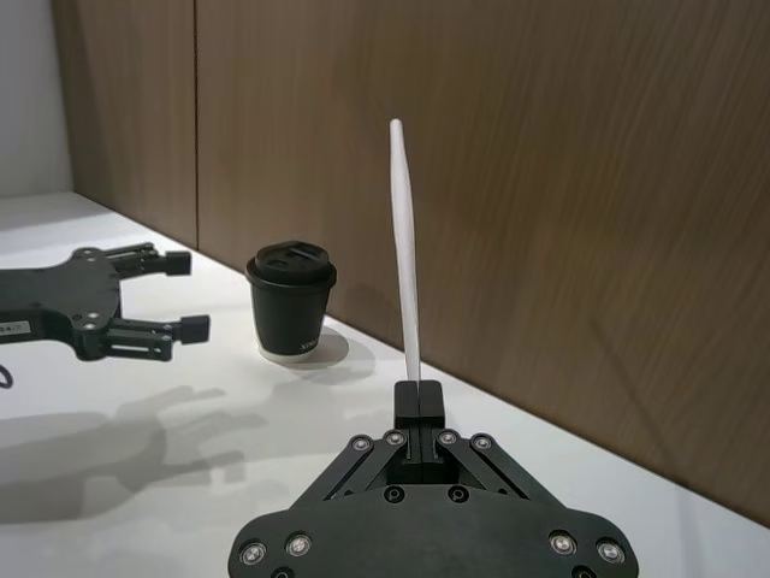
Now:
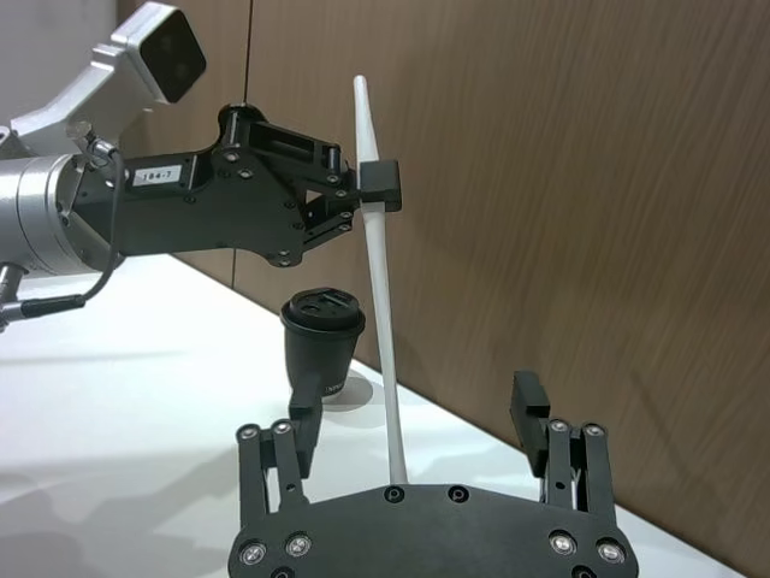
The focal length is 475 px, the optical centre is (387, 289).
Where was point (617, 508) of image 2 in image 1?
[600, 451]
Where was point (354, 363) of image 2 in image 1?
[327, 319]
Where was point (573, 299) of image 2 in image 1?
[553, 240]
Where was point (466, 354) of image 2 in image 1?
[443, 304]
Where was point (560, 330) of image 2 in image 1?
[540, 273]
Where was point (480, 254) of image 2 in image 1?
[455, 197]
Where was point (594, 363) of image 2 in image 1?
[577, 305]
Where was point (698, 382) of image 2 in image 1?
[683, 319]
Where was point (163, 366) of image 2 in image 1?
hidden
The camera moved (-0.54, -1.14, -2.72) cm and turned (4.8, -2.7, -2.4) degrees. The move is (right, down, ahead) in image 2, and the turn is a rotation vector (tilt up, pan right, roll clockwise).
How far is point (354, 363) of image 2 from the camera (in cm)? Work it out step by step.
Match in image 1: (327, 319)
Lens distortion: small
Corrected for the turn = (327, 319) rotated by (-4.8, 2.7, 2.4) degrees = (347, 357)
Disparity in x = 347 - 354 = -7 px, too small to triangulate
Depth ≈ 59.8 cm
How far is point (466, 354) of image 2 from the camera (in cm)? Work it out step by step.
Match in image 1: (443, 304)
Lens distortion: small
Corrected for the turn = (443, 304) rotated by (-4.8, 2.7, 2.4) degrees = (465, 347)
Disparity in y = 347 - 354 = -7 px, too small to triangulate
Depth ≈ 51.1 cm
